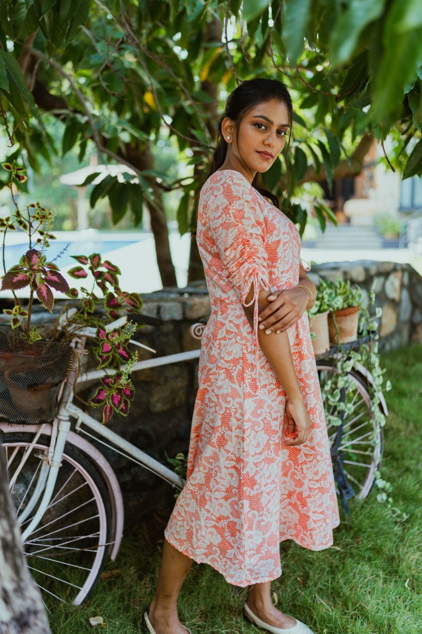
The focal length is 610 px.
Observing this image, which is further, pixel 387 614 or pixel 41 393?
pixel 387 614

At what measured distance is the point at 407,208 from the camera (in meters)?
20.5

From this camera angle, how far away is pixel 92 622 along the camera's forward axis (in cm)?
193

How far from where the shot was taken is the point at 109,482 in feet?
6.68

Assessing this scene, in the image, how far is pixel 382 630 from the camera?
196 centimetres

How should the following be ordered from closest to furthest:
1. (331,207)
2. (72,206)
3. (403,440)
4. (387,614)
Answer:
(387,614)
(403,440)
(331,207)
(72,206)

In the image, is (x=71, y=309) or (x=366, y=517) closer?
(x=71, y=309)

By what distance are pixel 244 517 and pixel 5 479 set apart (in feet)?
2.82

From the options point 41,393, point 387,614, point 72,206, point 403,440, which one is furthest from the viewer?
point 72,206

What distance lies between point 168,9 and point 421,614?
257 cm

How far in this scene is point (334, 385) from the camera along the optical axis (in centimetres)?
252

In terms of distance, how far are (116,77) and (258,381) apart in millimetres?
2019

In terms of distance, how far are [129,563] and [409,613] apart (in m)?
1.00

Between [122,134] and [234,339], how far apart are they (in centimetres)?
801

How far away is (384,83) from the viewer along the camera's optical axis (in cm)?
60

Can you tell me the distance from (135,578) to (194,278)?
213cm

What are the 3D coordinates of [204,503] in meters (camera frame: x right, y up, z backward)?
(-0.02, -0.53, -1.73)

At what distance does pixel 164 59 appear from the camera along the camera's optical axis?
3311mm

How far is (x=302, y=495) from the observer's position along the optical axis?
1.86 m

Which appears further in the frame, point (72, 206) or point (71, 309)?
point (72, 206)

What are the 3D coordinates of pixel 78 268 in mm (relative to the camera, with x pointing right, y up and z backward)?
(-399, 146, -1842)

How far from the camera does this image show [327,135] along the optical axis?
2.61m

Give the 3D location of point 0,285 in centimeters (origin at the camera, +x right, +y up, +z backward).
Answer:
(-56, 8, -161)
